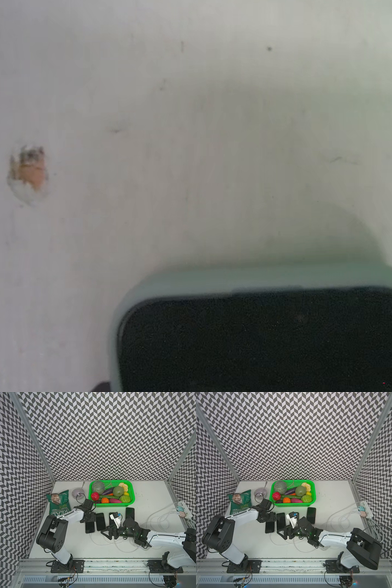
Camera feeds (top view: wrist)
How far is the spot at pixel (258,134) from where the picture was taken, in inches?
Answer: roughly 3.5 inches
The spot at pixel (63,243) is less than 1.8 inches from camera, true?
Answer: no
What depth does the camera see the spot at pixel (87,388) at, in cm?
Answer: roughly 10.5 centimeters
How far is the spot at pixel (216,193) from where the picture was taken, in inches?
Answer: roughly 3.6 inches
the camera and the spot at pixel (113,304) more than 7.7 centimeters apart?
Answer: yes
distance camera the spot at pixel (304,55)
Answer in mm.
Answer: roughly 84 millimeters
